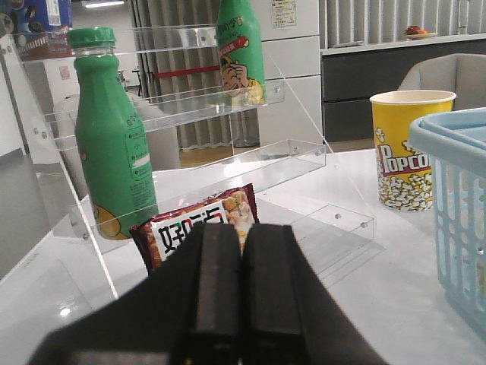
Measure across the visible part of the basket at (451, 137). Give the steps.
Real span: about 18.7 cm
Edges: (447, 112), (447, 293)
Span in pixels = 293 - 112 = 181 px
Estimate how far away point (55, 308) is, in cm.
45.2
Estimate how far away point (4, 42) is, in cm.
43.2
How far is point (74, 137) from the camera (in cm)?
41.1
